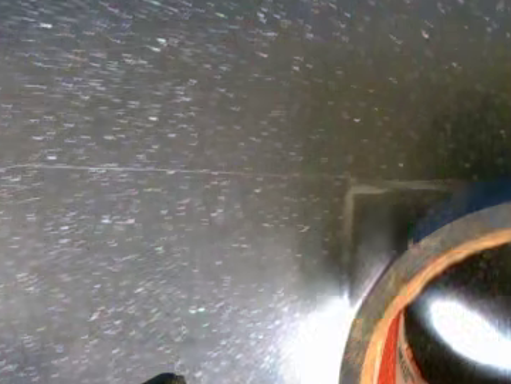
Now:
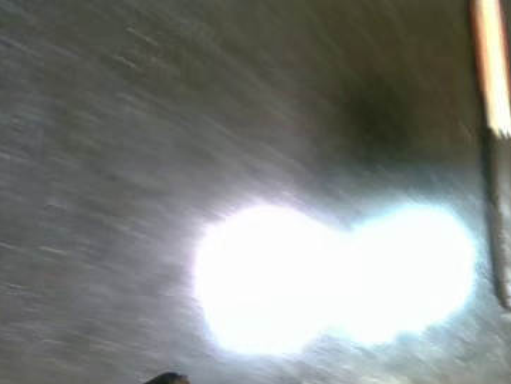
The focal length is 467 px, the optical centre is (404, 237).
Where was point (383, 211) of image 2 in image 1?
out of view
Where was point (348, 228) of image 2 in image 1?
out of view
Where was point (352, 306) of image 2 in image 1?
out of view
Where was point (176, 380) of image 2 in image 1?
on the gripper
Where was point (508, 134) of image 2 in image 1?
out of view
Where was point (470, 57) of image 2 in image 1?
out of view
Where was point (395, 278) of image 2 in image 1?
out of view
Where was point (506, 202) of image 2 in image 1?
out of view
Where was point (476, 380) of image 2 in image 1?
out of view
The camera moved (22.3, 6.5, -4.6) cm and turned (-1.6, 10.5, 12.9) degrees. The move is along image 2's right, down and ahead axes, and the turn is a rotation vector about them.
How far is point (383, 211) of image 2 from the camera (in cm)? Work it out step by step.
In image 1: out of view, so can't triangulate
Depth ≈ 21.3 cm
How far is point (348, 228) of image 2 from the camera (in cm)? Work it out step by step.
In image 1: out of view, so can't triangulate
Depth ≈ 21.4 cm
